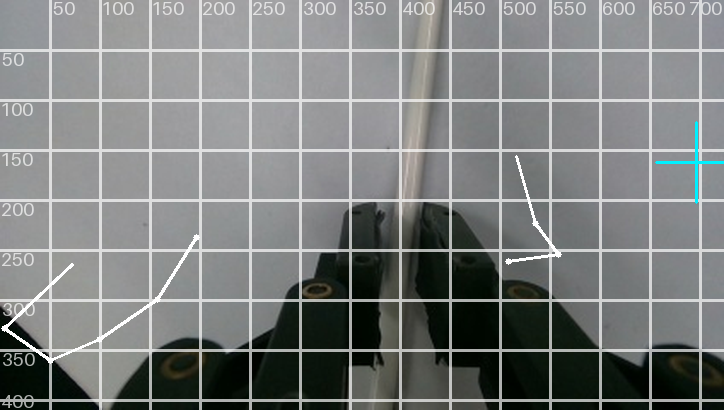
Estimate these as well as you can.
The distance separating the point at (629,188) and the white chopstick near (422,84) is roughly 6.7 cm.
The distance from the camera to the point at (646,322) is 10.7 cm.
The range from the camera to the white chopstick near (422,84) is 10.8 cm.
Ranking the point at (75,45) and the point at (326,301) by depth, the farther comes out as the point at (75,45).
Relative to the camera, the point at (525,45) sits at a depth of 10.6 cm.
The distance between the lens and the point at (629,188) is 10.6 cm.
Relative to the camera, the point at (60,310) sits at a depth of 11.6 cm.
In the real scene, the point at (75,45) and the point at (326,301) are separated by 11.5 cm, point to point.
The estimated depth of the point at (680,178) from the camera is 10.5 cm.
